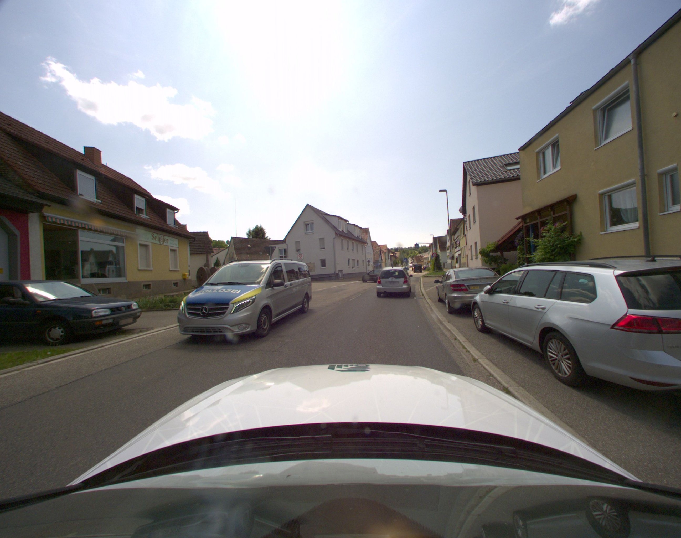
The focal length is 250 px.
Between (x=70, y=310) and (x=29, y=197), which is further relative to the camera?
(x=29, y=197)

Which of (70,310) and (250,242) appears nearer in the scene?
(70,310)

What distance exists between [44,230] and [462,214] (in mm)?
29879

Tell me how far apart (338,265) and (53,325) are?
31.5 meters

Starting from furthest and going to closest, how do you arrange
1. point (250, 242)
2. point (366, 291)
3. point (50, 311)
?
point (250, 242) → point (366, 291) → point (50, 311)

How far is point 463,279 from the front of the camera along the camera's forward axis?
24.6 ft

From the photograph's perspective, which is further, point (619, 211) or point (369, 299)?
point (369, 299)

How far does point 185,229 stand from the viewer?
22.8m

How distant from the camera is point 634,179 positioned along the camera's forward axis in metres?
7.09

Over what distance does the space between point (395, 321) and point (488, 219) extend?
14170 mm

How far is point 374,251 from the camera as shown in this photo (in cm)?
6745

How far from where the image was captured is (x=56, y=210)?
36.5ft

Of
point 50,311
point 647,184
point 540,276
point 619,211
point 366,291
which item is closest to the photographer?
point 540,276

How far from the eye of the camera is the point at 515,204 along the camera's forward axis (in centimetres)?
1707

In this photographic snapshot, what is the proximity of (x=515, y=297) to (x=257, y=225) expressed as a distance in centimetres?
7948

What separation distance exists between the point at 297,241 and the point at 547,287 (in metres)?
37.3

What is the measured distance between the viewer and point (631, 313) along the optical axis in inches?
94.9

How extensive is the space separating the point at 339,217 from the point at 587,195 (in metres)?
31.2

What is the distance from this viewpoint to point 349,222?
137 feet

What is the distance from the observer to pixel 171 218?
20267mm

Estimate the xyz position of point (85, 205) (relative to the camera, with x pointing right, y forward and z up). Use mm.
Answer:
(-12253, 12034, 2870)

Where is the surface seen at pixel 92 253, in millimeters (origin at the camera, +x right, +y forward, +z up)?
(-15620, 15749, 873)

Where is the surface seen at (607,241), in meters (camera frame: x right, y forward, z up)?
(8.28, 8.06, 0.82)
